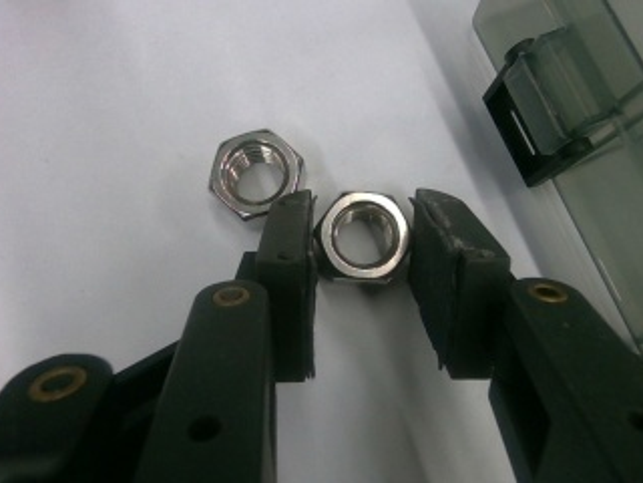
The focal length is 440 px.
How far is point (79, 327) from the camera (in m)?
0.106
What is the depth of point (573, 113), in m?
0.085
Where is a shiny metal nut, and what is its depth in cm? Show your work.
Position in the image: (254, 147)
Edges: (224, 202), (285, 141)
Span in pixels = sqrt((285 - 224)^2 + (202 - 141)^2) = 86 px
True span: about 2.0 cm
Distance from the camera = focal length * true span / span in pixels = 440 * 2.0 / 86 = 10.2 cm
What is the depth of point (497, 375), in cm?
7.3
